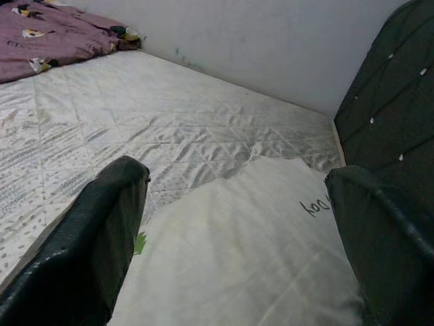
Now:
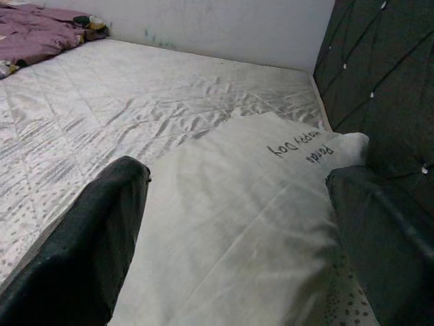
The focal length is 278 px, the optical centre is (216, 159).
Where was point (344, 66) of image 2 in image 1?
[372, 120]
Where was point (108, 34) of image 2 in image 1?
[140, 47]
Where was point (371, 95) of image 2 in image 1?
[400, 158]
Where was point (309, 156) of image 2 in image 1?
hidden
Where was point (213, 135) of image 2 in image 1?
[243, 178]
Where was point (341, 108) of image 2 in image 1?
[364, 162]
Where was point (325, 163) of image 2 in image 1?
hidden
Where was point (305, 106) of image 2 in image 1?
[325, 152]
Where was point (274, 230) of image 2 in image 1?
[307, 304]
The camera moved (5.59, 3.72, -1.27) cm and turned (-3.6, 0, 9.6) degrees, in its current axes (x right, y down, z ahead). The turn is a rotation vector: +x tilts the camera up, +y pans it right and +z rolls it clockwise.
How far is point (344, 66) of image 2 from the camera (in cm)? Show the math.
Same point in image 1: (372, 120)
Lens distortion: small
Without the rotation = (372, 120) rotated by (3.6, 0, -9.6) degrees = (364, 76)
Disparity in x = 364 - 344 = 20 px
Pixels from centre = 364 - 216 = 148 px
Depth = (focal length * move right - pixels from centre * move ahead) / disparity = (278 * 5.59 - 148 * (-1.27)) / 20 = (1554.02 - (-187.96)) / 20 = 1741.98 / 20 = 87.1 cm
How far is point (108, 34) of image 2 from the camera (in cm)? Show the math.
Same point in image 1: (140, 47)
Lens distortion: small
Without the rotation = (140, 47) rotated by (3.6, 0, -9.6) degrees = (118, 41)
Disparity in x = 118 - 108 = 10 px
Pixels from centre = 118 - 216 = -98 px
Depth = (focal length * move right - pixels from centre * move ahead) / disparity = (278 * 5.59 - (-98) * (-1.27)) / 10 = (1554.02 - 124.46) / 10 = 1429.56 / 10 = 143.0 cm
